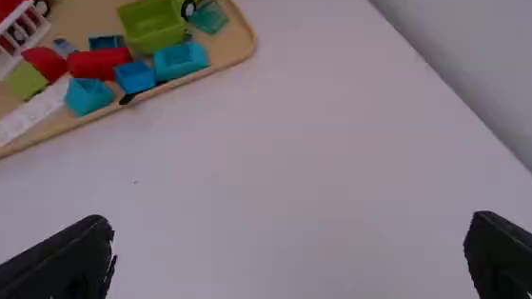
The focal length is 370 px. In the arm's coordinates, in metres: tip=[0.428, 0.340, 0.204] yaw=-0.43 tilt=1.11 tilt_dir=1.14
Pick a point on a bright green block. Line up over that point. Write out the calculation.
Bright green block: pixel (26, 81)
Where the gripper would land: below the picture
Gap right in the picture ~ -0.289 m
Gap up in the picture ~ 0.229 m
Picture right, in the arm's axes = (cos(yaw), sin(yaw)) = (cos(-0.43), sin(-0.43)) = (0.909, -0.417)
Picture up, in the arm's axes = (-sin(yaw), cos(yaw)) = (0.417, 0.909)
Move = gap right * picture right + gap up * picture up = -0.289 * (0.909, -0.417) + 0.229 * (0.417, 0.909) = (-0.167, 0.329) m
Target = tip + move = (0.428, 0.340) + (-0.167, 0.329) = (0.261, 0.669) m
Distance to move = sqrt((-0.167)**2 + 0.329**2) = 0.369 m
Lined up before moving (within 0.02 m)? 0.369 >= 0.02, so no
